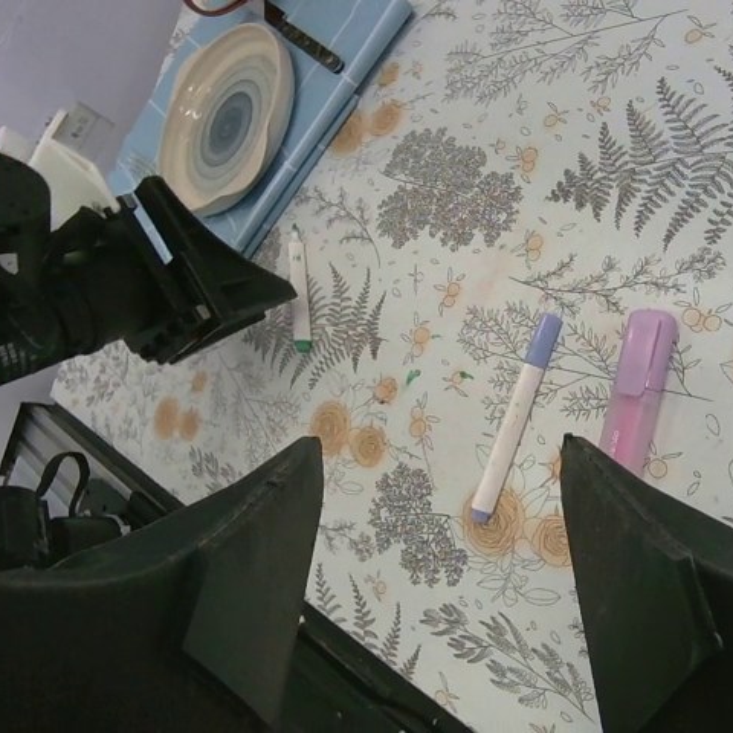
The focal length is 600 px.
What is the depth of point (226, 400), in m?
0.502
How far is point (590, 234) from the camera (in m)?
0.338
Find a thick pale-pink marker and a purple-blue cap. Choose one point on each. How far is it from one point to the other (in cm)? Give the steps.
Thick pale-pink marker: at (652, 329), depth ≈ 28.9 cm
Purple-blue cap: at (547, 329), depth ≈ 33.4 cm
Gap in the image plane ≈ 4.4 cm
Depth gap = 33.4 - 28.9 = 4.5 cm
Distance = sqrt(gap in the image plane^2 + depth gap^2) = sqrt(4.4^2 + 4.5^2) = 6.3 cm
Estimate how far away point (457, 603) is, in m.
0.341
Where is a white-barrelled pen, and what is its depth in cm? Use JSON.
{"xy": [297, 248], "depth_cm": 48.3}
